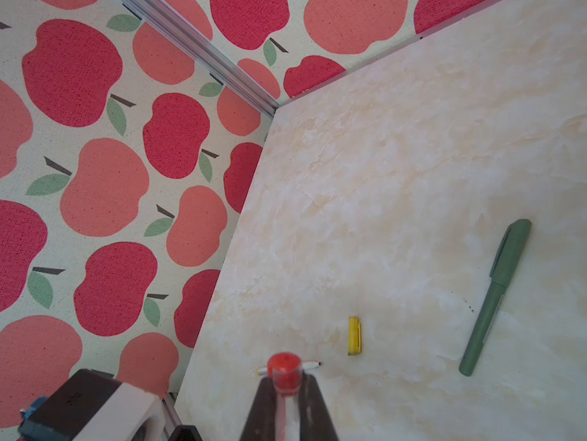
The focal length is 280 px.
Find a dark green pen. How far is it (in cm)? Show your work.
Position in the image: (511, 247)
Opposite edges: (461, 373), (522, 219)
Size in the image = √((522 − 461)² + (373 − 219)²) = 166 px
Physical size ≈ 14.0 cm
Distance from the camera = focal length × physical size / size in the image = 280 × 14.0 / 166 = 23.6 cm
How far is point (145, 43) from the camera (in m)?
0.597
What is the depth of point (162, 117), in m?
0.625
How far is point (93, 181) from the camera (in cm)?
55.2
